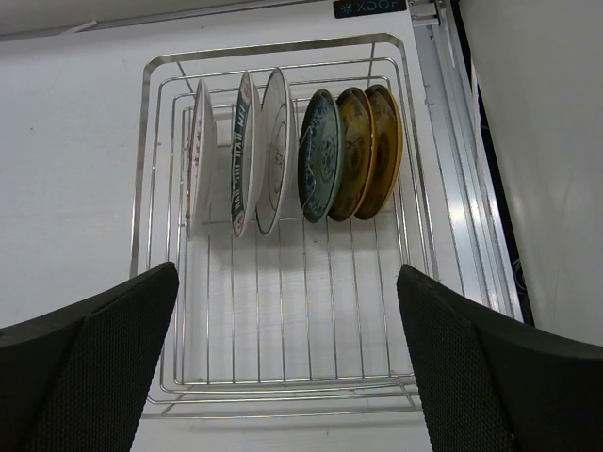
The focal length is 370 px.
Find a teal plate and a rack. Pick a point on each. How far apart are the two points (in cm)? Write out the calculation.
Teal plate: pixel (321, 146), depth: about 39.4 cm
Rack: pixel (285, 329), depth: about 45.9 cm
Difference in the image plane: about 21.6 cm
Depth difference = 45.9 - 39.4 = 6.5 cm
Distance = sqrt(difference in the image plane^2 + depth difference^2) = sqrt(21.6^2 + 6.5^2) = 22.6 cm
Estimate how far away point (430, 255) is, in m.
0.47
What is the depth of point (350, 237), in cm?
47.9
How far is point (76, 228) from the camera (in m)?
0.51
